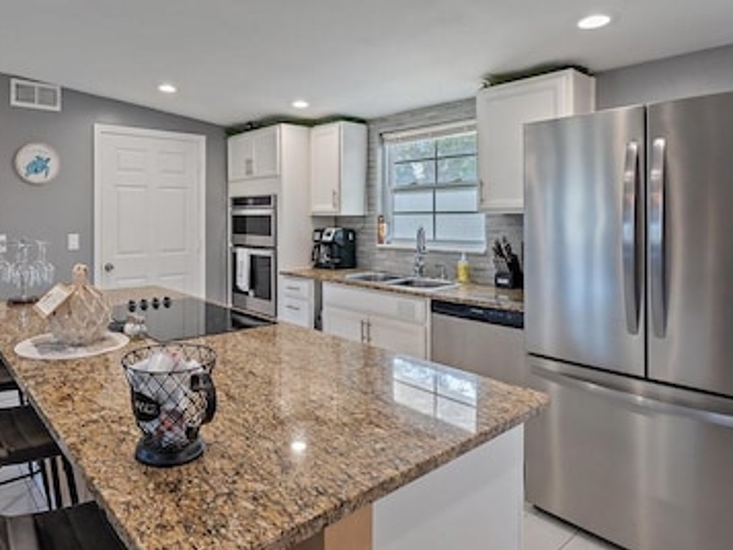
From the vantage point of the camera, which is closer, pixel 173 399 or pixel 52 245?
pixel 173 399

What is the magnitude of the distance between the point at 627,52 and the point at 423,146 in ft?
5.07

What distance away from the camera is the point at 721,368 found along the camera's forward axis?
2200 millimetres

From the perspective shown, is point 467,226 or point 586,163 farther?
point 467,226

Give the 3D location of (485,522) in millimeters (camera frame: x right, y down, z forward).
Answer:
(260, 582, 1408)

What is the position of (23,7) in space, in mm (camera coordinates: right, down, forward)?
(-1736, -1360, 2249)

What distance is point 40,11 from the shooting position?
90.5 inches

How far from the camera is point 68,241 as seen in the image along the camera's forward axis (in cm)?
386

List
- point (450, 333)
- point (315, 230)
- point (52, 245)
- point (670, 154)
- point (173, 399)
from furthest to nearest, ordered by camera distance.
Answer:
point (315, 230)
point (52, 245)
point (450, 333)
point (670, 154)
point (173, 399)

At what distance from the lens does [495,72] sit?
10.5 ft

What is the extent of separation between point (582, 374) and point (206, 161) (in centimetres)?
361

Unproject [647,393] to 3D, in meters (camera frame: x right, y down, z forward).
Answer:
(1.05, 0.43, 2.36)

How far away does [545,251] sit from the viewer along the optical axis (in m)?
2.55

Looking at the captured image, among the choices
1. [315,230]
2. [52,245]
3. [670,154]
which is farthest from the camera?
[315,230]

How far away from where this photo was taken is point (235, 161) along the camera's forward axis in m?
4.77

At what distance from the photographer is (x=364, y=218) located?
15.0 feet

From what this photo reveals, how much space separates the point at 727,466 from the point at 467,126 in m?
2.44

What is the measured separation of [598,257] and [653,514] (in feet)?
3.32

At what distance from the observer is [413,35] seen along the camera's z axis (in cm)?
266

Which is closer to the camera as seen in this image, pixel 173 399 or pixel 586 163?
pixel 173 399

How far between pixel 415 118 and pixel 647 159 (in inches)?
83.9

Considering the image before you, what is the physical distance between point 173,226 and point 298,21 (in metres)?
2.68

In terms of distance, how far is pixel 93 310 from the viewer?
5.59 ft
